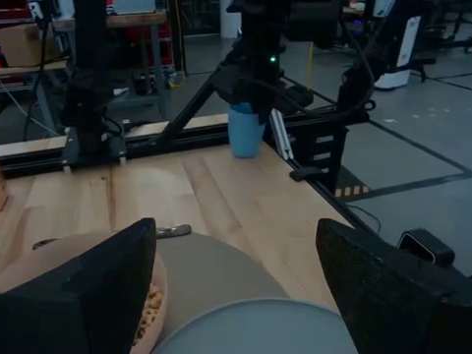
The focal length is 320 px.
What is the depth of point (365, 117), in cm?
77.9
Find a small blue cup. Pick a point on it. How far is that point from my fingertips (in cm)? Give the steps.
Where the fingertips would meet: pixel (243, 235), depth ≈ 11.0 cm
Small blue cup: pixel (245, 132), depth ≈ 61.3 cm
Forward = object depth - fingertip depth = 61.3 - 11.0 = 50.3 cm
Right of the fingertips ≈ 5.1 cm
Down from the fingertips ≈ -11.1 cm
Straight-line distance = √(forward² + right² + down²) = √(50.3² + 5.1² + (-11.1)²) = 51.8 cm
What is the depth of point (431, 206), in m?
1.91
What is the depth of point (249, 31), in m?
0.45
